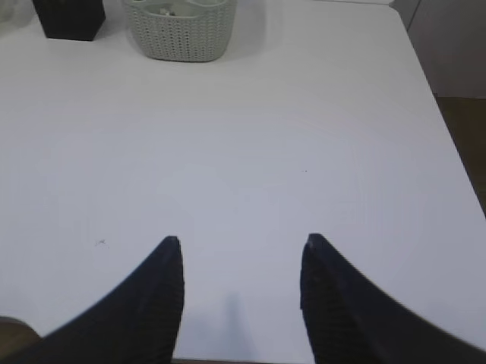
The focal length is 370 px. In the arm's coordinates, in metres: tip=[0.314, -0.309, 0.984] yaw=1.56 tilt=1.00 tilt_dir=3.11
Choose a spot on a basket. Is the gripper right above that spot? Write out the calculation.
Basket: pixel (180, 34)
Where the gripper would land: (227, 344)
Offset right in the picture: about -0.064 m
Offset up in the picture: about 0.374 m
Picture right, in the arm's axes = (cos(yaw), sin(yaw)) = (cos(1.56), sin(1.56)) = (0.011, 1.000)
Picture up, in the arm's axes = (-sin(yaw), cos(yaw)) = (-1.000, 0.011)
Move = offset right * picture right + offset up * picture up = -0.064 * (0.011, 1.000) + 0.374 * (-1.000, 0.011) = (-0.375, -0.060) m
Target = tip + move = (0.314, -0.309) + (-0.375, -0.060) = (-0.061, -0.369) m
Length of the move = sqrt((-0.375)^2 + (-0.060)^2) = 0.380 m
Lined up (within 0.02 m)? 0.380 >= 0.02, so no
